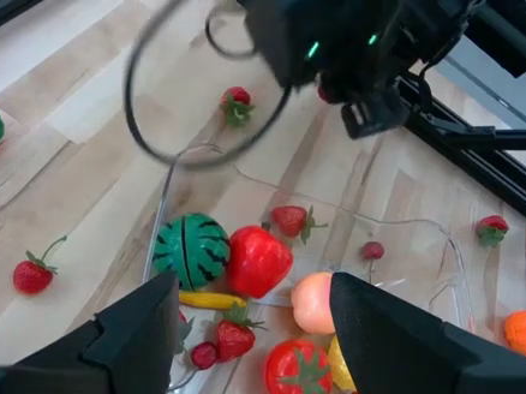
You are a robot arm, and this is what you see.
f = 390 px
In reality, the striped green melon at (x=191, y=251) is 5.8cm wide.
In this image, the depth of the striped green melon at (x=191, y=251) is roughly 28.6cm.
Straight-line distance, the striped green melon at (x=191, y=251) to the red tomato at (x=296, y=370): 11.8cm.
